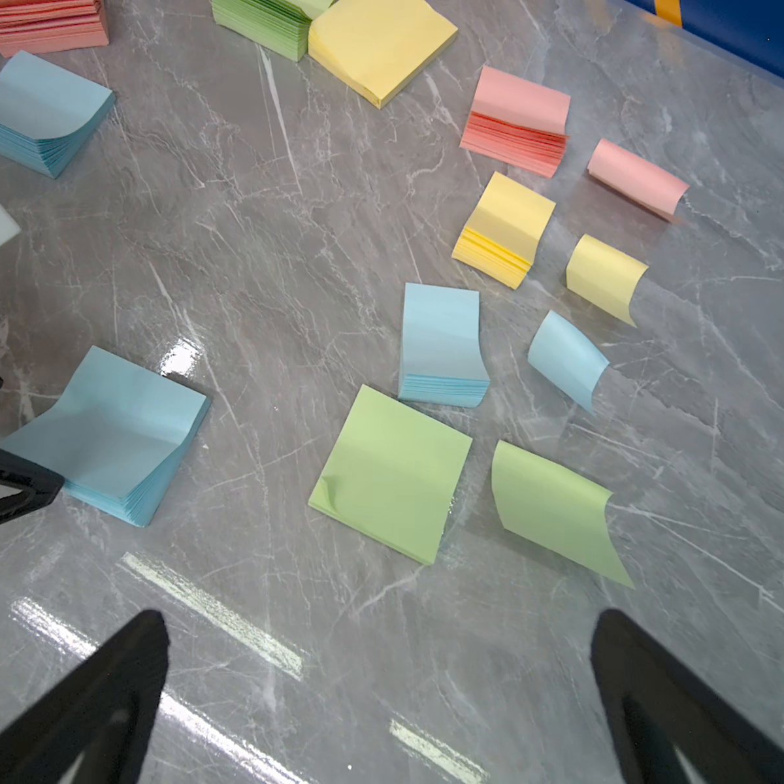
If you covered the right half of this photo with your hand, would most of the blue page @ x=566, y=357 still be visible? No
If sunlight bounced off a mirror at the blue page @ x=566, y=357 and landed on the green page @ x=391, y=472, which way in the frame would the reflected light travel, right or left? Left
